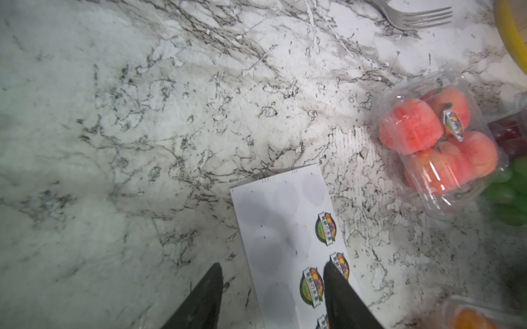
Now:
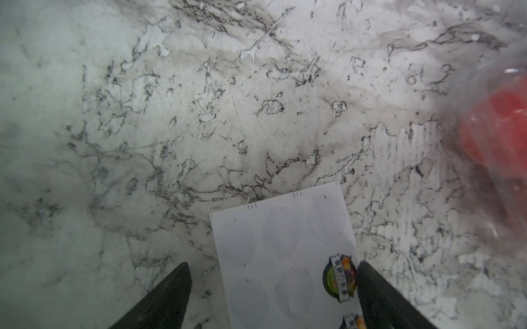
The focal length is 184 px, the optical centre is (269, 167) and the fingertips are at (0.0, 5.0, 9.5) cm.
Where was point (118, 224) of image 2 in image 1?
[142, 208]
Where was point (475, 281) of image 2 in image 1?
[396, 219]
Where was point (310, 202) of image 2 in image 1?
[303, 177]
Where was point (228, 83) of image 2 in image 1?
[234, 92]
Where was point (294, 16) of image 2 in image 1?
[278, 50]
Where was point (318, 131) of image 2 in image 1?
[301, 129]
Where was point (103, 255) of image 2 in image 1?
[127, 238]
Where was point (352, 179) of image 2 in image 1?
[325, 161]
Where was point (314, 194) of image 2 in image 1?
[304, 172]
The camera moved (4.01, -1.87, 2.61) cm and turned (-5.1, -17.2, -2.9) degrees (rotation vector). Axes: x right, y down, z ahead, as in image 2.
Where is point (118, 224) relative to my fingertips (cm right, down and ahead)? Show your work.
Same point in image 1: (142, 208)
Lens distortion: small
Corrected for the turn = (142, 208) rotated by (5.1, 17.2, 2.9) degrees = (211, 182)
Disparity in x = 211 − 118 = 93 px
Pixels from centre = 211 − 269 = -58 px
Depth = (focal length × move right − pixels from centre × move ahead) / disparity = (184 × 4.01 − (-58) × 2.61) / 93 = (737.84 − (-151.38)) / 93 = 889.22 / 93 = 9.6 cm
Right of the camera ≈ -7.9 cm
Down from the camera ≈ 2.8 cm
From the fingertips = (right, down, depth) − fingertips = (-7.9, 2.8, 9.6) − (0.0, 5.0, 9.5) = (-7.9, -2.2, 0.1) cm
Is that point where the fingertips would close? no
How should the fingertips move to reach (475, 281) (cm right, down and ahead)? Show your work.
Same point in image 1: (396, 219)
Lens distortion: small
Corrected for the turn = (396, 219) rotated by (5.1, 17.2, 2.9) degrees = (493, 225)
Disparity in y = 225 − 281 = -56 px
Pixels from centre = 225 − 167 = 58 px
Depth = (focal length × move down − pixels from centre × move ahead) / disparity = (184 × (-1.87) − 58 × 2.61) / (-56) = (-344.08 − 151.38) / (-56) = -495.46 / (-56) = 8.8 cm
Right of the camera ≈ 9.9 cm
Down from the camera ≈ 5.2 cm
From the fingertips = (right, down, depth) − fingertips = (9.9, 5.2, 8.8) − (0.0, 5.0, 9.5) = (9.9, 0.2, -0.7) cm
Is that point where the fingertips would close? no
